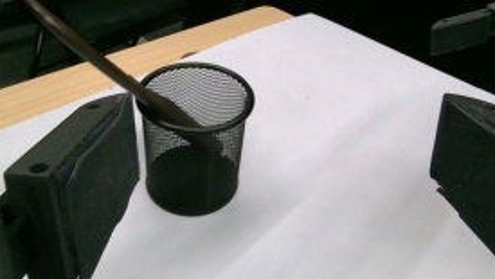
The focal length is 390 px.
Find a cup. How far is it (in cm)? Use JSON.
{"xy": [193, 155], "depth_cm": 28.5}
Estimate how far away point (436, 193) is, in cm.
38.3
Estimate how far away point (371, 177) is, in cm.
39.1
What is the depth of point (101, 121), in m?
0.09
